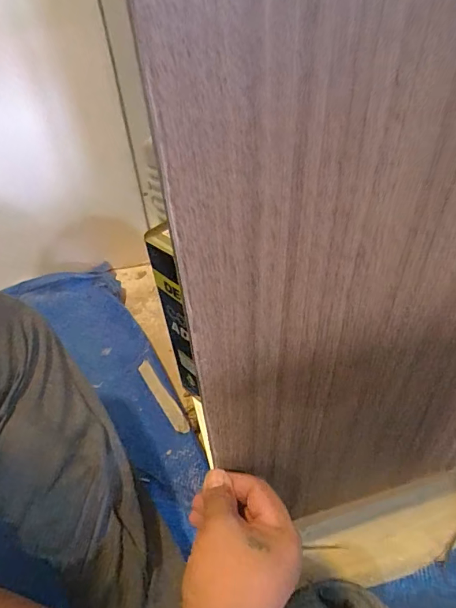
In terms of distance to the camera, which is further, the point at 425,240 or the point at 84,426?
the point at 84,426

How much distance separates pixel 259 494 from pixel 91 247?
0.740 metres

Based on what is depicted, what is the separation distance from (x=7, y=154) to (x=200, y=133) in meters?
0.773

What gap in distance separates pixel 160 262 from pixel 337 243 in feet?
0.739

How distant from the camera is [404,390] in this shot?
0.332m

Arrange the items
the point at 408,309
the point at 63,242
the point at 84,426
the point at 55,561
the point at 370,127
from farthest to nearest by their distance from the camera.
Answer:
the point at 63,242 → the point at 84,426 → the point at 55,561 → the point at 408,309 → the point at 370,127

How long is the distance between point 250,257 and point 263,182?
38mm

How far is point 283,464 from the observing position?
351mm

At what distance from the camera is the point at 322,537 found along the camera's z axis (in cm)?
51.8

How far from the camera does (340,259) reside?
0.713 feet

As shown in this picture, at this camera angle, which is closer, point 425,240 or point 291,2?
point 291,2

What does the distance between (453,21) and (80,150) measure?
76.2 centimetres

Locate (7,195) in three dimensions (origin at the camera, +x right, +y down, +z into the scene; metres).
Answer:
(-0.438, -0.215, 0.820)

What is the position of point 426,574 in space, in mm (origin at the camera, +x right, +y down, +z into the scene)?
(230, 314, 479)

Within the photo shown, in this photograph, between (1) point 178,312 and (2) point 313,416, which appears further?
(1) point 178,312

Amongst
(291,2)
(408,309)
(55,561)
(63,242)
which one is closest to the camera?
(291,2)

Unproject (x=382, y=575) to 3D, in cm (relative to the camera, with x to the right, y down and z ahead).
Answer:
(18.1, 31.8, 48.4)

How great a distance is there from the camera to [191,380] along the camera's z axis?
52.2 cm

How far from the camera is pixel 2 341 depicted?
413mm

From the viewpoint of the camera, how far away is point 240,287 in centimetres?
21.1

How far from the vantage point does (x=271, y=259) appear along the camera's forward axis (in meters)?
0.204

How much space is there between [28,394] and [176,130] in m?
0.348

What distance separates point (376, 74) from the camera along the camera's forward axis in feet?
0.522
